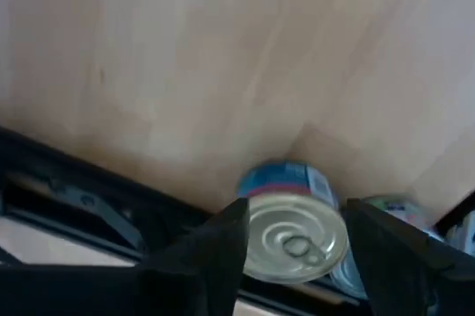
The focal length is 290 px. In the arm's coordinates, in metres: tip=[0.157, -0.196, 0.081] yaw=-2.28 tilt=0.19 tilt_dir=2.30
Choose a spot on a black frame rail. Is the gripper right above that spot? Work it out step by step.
Black frame rail: at (76, 190)
Going straight down, the gripper lands at: (283, 118)
Error right in the picture ≈ -0.157 m
Error up in the picture ≈ -0.058 m
Picture right, in the arm's axes = (cos(yaw), sin(yaw)) = (cos(-2.28), sin(-2.28)) = (-0.651, -0.759)
Picture up, in the arm's axes = (-sin(yaw), cos(yaw)) = (0.759, -0.651)
Move = error right * picture right + error up * picture up = -0.157 * (-0.651, -0.759) + (-0.058) * (0.759, -0.651) = (0.058, 0.157) m
Target = tip + move = (0.157, -0.196) + (0.058, 0.157) = (0.215, -0.039) m
Length of the move = sqrt(0.058^2 + 0.157^2) = 0.167 m
Lined up (within 0.02 m)? 0.167 >= 0.02, so no
